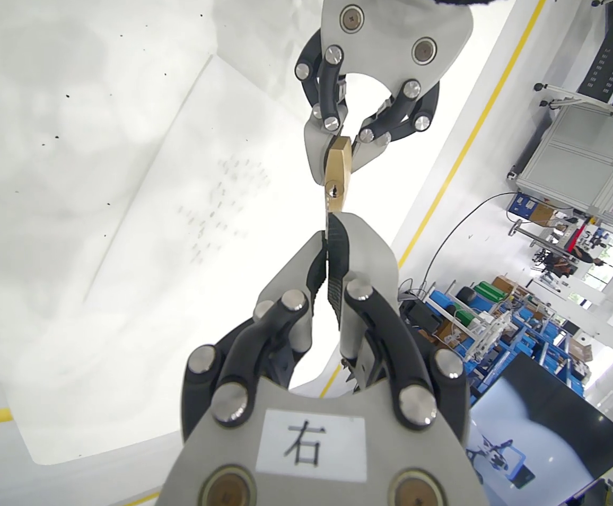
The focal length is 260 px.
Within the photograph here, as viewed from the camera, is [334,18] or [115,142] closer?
[334,18]

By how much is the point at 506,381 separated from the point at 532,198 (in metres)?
2.43

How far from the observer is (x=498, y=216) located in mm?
3026

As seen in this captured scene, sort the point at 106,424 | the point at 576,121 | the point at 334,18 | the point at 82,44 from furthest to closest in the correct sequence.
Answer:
the point at 576,121 > the point at 106,424 > the point at 82,44 > the point at 334,18

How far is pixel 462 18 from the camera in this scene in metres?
0.10

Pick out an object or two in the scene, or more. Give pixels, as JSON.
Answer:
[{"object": "brass lock", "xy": [339, 171]}, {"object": "thin key", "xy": [325, 222]}]

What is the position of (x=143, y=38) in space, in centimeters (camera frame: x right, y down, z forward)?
(-13.0, -17.0, 18.0)

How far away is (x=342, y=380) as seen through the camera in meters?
3.08

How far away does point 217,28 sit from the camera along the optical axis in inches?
7.75

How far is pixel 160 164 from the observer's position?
239 millimetres

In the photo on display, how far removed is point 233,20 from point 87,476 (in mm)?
2660

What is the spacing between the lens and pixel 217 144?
25.1 cm

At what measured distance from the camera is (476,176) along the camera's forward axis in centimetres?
217.8

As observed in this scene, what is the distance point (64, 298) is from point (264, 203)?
243 millimetres

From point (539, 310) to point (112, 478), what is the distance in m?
7.58

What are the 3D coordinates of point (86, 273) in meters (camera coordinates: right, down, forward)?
(-0.232, 0.023, 0.265)

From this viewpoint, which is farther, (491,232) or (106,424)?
(491,232)

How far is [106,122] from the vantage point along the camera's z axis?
20.1 centimetres
